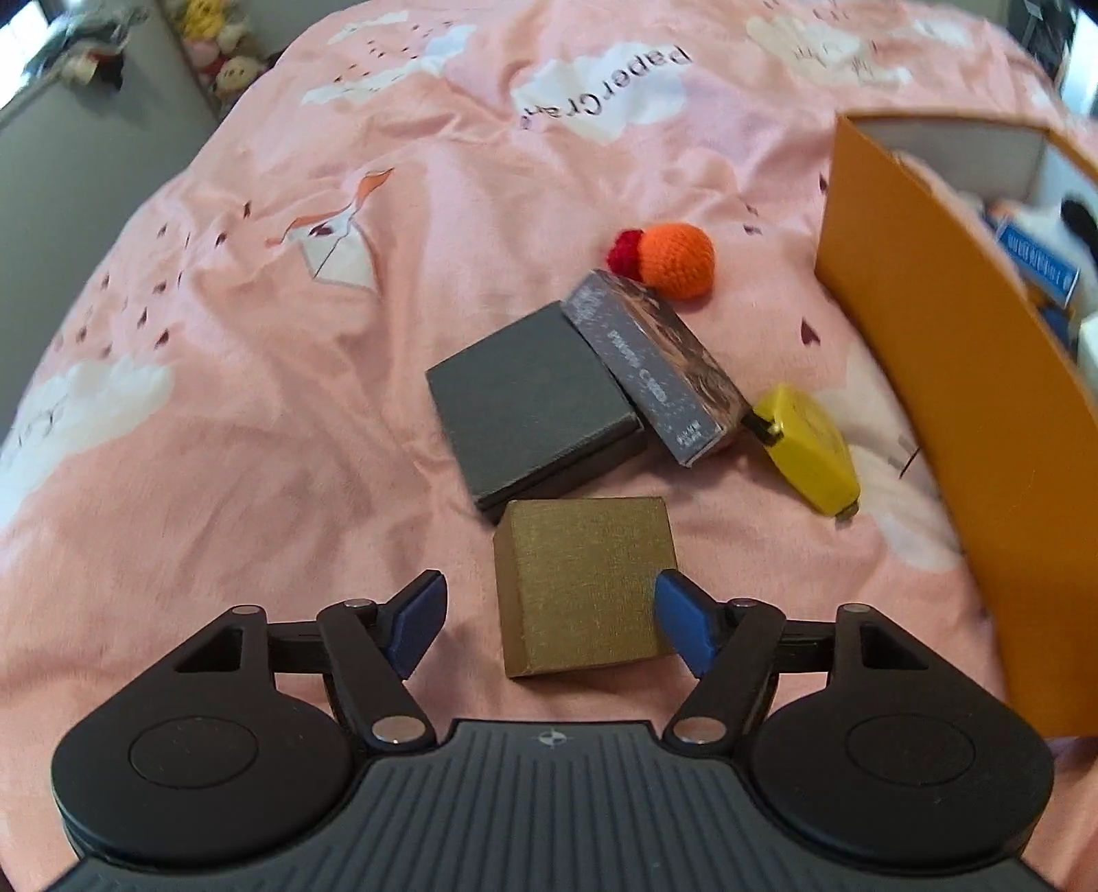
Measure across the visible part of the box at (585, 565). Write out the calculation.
Real size ≈ 5.7 cm
Opposite edges: (580, 498), (594, 666)
Size in pixels = √((594 - 580)² + (666 - 498)²) = 169 px
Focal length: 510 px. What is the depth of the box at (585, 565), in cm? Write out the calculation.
Distance from the camera = focal length · real size / size in pixels = 510 · 5.7 / 169 = 17.2 cm
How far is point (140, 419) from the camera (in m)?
0.152
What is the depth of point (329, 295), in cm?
24.7
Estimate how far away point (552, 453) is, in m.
0.189
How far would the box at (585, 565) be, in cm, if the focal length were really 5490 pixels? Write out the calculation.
Distance from the camera = focal length · real size / size in pixels = 5490 · 5.7 / 169 = 185.2 cm
